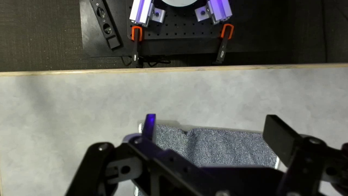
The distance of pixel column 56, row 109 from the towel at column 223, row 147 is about 19.8 inches.
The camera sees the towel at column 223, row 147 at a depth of 22.5 inches.
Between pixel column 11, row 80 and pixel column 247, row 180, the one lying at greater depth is pixel column 11, row 80.
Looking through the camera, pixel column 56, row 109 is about 23.3 inches away.
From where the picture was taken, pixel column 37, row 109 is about 23.4 inches away.
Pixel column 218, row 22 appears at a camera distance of 22.4 inches.
